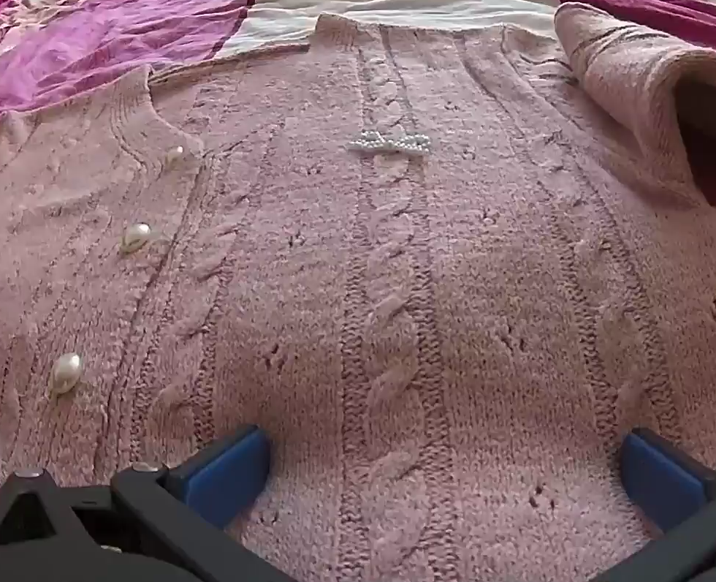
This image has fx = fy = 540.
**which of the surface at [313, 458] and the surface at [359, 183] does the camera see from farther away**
The surface at [359, 183] is further.

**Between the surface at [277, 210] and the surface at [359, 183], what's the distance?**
Roughly 4 cm in a straight line.

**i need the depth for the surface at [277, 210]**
Approximately 22 cm.

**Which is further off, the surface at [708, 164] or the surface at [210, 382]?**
The surface at [708, 164] is the more distant one.

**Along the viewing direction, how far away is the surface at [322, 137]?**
It's roughly 26 cm from the lens.

